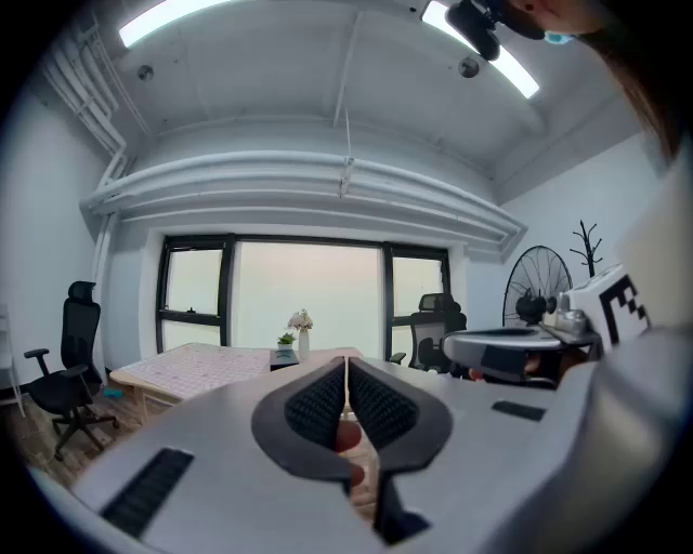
Q: How far does the camera sit from pixel (280,192)?
A: 1.25 m
Q: Taking depth into account, what's the distance between pixel (231,196) and pixel (280,192)?
A: 0.49 m
Q: How far does pixel (259,256) sit from pixel (210,339)?
A: 1.03 m
Q: Pixel (242,249) — depth?
A: 1.57 m
Q: What's the depth to pixel (210,339)?
A: 1.36 m
